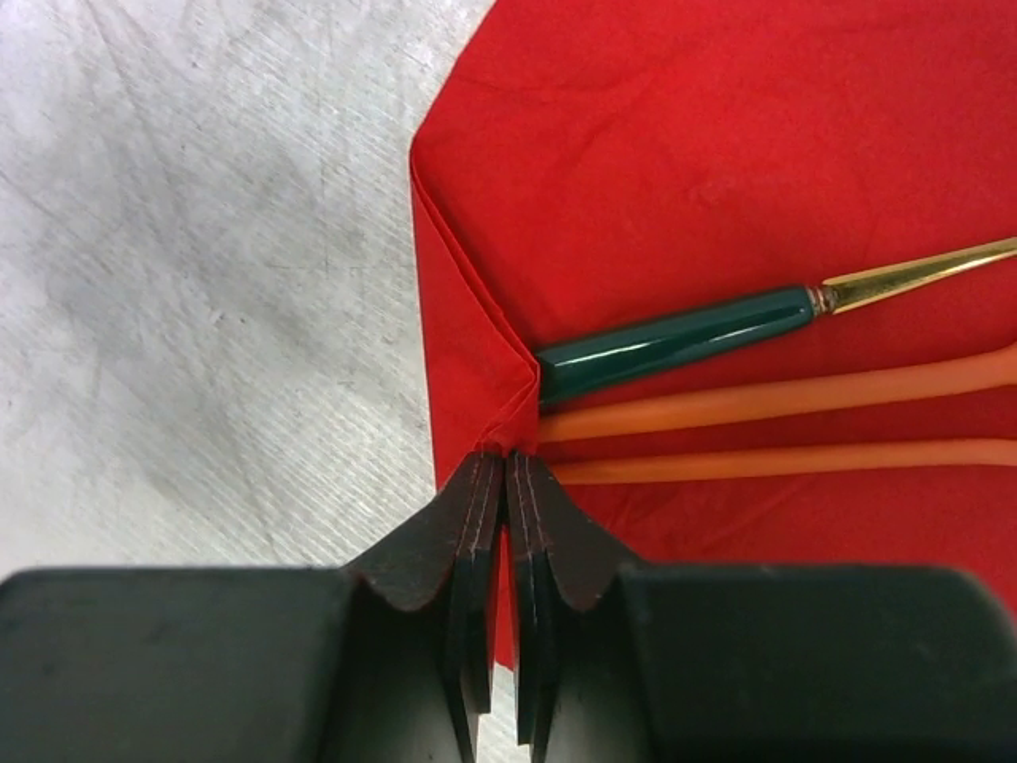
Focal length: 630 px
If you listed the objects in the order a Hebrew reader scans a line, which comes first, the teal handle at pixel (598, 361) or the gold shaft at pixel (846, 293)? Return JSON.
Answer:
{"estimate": "the gold shaft"}
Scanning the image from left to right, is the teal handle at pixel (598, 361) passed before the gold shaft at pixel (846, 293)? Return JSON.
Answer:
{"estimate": "yes"}
